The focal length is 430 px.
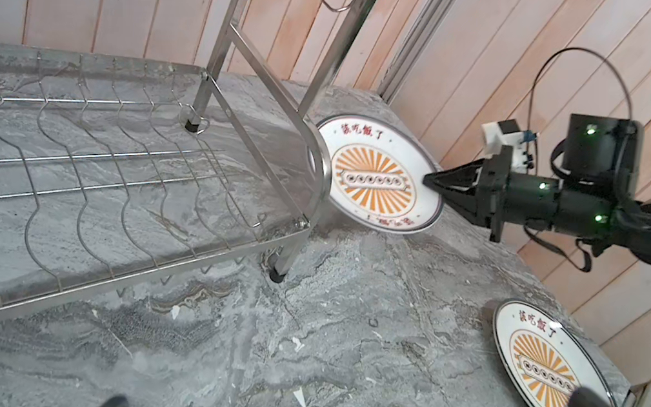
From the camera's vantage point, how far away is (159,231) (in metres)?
0.446

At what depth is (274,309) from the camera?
449 mm

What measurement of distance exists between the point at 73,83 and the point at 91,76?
0.029 meters

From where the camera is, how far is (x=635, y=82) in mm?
690

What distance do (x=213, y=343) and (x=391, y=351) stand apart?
0.642 ft

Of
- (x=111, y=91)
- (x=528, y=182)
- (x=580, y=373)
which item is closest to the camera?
(x=528, y=182)

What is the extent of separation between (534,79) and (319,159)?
1.966 ft

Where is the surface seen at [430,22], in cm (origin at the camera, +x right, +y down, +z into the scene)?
(23.3, -37.4, 91.7)

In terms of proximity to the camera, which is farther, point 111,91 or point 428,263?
point 428,263

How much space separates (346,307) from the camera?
0.496m

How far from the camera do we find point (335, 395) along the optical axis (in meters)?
0.419

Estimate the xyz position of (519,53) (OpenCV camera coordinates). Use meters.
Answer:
(0.384, -0.277, 0.817)

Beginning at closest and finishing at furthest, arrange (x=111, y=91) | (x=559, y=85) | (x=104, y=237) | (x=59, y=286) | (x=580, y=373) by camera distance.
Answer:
(x=59, y=286) < (x=104, y=237) < (x=111, y=91) < (x=580, y=373) < (x=559, y=85)

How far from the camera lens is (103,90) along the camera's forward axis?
544 mm

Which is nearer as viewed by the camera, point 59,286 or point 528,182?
point 59,286

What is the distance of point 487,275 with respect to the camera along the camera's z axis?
26.99 inches

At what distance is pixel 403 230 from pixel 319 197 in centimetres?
11.6

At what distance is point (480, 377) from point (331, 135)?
32.4 cm

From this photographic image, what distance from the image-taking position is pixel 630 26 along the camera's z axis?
2.247 feet

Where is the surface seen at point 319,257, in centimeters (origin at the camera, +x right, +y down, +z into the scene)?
(-0.6, 5.9, 52.8)

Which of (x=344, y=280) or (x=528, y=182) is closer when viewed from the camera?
(x=528, y=182)

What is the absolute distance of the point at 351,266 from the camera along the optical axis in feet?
1.782

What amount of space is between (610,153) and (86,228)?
0.504 metres
